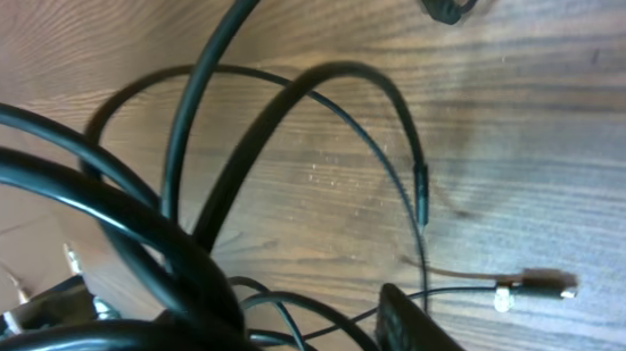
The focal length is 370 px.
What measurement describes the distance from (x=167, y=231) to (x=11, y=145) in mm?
851

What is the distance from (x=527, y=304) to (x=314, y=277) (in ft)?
0.554

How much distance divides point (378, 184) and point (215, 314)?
0.628 ft

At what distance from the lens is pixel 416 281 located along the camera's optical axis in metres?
0.271

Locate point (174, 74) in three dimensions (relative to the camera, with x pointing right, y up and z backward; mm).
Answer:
(-127, 93, -335)

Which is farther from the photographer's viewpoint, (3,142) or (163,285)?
(3,142)

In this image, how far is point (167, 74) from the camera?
342mm

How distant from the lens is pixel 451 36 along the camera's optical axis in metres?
0.193

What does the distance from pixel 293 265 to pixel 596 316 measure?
226mm

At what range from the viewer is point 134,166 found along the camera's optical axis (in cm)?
45.7

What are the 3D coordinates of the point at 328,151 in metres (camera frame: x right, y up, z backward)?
(0.011, 0.018, -0.270)

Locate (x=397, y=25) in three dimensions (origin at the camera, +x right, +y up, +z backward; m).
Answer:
(0.048, 0.085, -0.206)

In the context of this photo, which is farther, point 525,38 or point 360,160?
point 360,160

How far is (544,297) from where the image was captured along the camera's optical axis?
8.67 inches

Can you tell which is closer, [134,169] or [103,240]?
[134,169]

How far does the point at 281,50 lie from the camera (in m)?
0.258

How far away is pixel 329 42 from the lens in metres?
0.235

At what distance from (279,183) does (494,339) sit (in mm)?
194

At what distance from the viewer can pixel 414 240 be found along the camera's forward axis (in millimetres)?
257

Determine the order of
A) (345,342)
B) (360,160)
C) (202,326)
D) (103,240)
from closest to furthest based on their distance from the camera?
(202,326) < (360,160) < (345,342) < (103,240)

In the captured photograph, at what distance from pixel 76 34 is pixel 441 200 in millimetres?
435

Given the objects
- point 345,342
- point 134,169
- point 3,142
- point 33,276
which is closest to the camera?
point 345,342

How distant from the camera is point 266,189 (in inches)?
12.83
